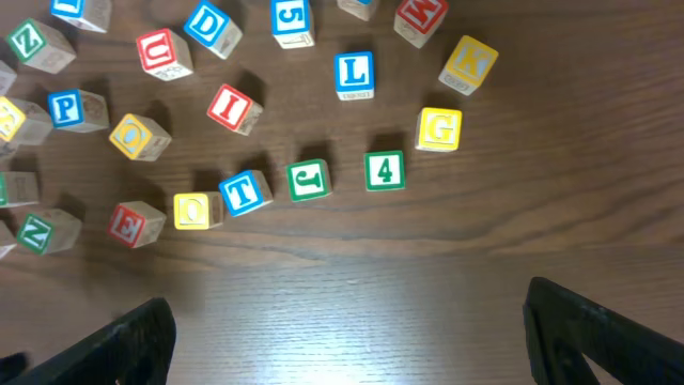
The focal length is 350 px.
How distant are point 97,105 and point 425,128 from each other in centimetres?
29.4

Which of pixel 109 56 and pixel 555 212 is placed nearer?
pixel 555 212

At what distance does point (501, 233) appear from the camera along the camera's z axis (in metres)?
0.295

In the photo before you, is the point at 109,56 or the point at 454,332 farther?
the point at 109,56

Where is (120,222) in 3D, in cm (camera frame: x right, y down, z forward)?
(-18.7, 2.8, 29.6)

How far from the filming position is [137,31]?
32.1cm

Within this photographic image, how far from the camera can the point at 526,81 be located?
289 mm

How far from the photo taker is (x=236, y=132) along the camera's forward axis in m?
0.291

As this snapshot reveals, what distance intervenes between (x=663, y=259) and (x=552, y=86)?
16.9cm

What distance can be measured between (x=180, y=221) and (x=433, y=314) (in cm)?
23.2

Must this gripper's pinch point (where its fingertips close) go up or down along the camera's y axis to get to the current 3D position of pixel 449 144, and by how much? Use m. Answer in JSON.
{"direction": "up", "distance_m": 0.070}

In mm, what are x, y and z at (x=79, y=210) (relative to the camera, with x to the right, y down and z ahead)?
(-250, 19, 332)

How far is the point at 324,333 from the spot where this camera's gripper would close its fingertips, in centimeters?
23.7

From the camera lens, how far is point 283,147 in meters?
0.311

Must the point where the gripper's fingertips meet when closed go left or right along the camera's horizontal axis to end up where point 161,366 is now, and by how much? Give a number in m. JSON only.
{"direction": "left", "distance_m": 0.045}

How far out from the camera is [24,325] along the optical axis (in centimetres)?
34.2

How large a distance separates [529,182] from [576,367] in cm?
24.1

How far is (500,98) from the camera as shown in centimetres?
29.2

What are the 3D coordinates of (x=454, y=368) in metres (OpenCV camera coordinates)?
(0.102, 0.156, 0.302)

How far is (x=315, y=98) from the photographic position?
12.08 inches

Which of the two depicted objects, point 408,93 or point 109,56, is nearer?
point 408,93

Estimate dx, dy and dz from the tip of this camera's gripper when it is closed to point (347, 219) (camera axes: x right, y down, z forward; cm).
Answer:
(0.9, -0.9, 21.3)

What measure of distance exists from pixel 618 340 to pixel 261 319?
296 millimetres

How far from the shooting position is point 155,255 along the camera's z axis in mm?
326

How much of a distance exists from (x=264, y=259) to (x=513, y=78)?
267 millimetres
